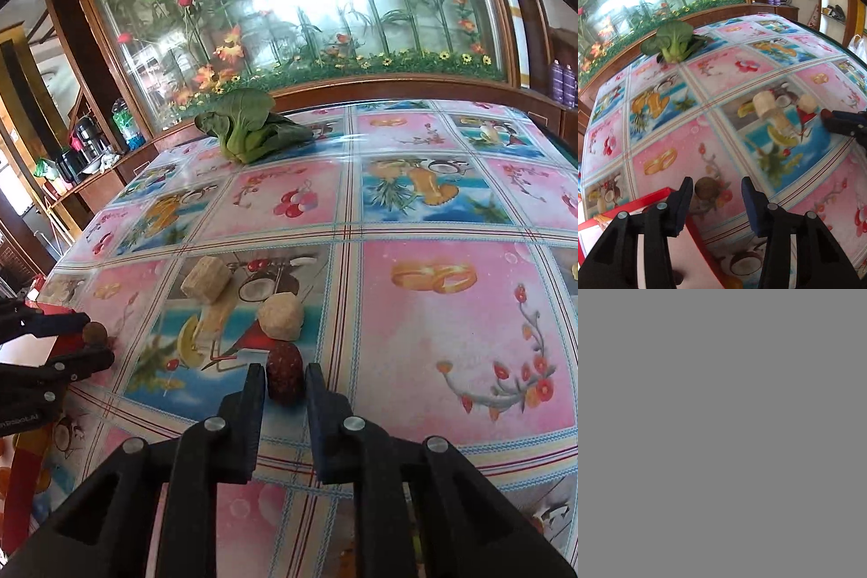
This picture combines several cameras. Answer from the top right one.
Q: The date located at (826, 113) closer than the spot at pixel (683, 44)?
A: yes
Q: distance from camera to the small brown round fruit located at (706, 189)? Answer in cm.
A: 12.8 centimetres
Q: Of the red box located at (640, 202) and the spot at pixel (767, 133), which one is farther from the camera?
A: the spot at pixel (767, 133)
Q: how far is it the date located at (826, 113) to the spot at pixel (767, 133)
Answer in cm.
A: 9.0 centimetres
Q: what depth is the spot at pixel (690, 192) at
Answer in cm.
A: 9.7 centimetres
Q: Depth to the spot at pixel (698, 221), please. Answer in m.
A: 0.122 metres
